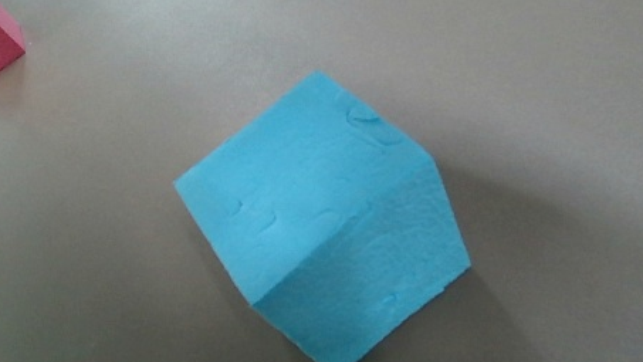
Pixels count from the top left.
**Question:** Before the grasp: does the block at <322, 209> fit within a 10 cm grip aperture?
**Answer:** Yes.

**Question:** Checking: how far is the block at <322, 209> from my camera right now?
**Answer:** The camera depth at the block at <322, 209> is 14.6 cm.

